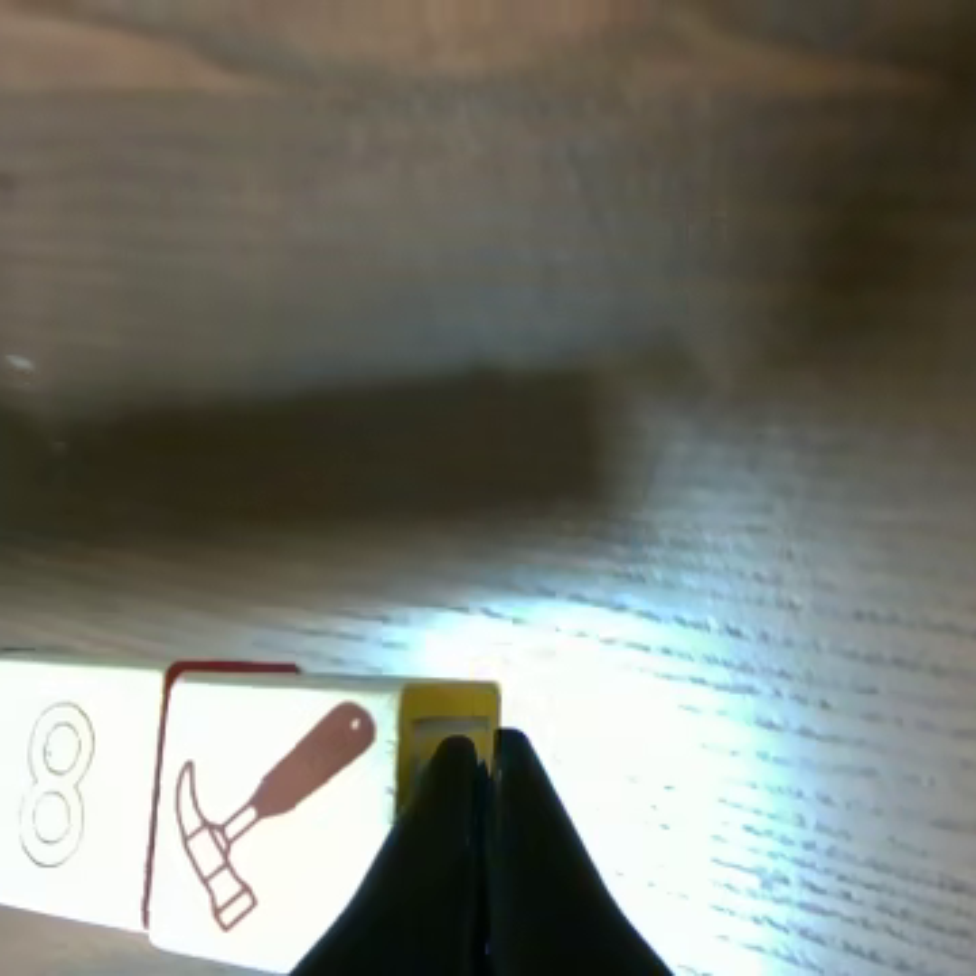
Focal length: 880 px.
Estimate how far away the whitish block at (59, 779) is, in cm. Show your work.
Actual span ≈ 3.1 cm
Endpoints: (47, 913), (70, 659)
Apparent span = √((70 − 47)² + (913 − 659)²) = 255 px
Distance from the camera = focal length × actual span / apparent span = 880 × 3.1 / 255 = 10.7 cm
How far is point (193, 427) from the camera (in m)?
0.167
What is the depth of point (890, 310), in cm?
12.5
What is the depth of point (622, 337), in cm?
13.8
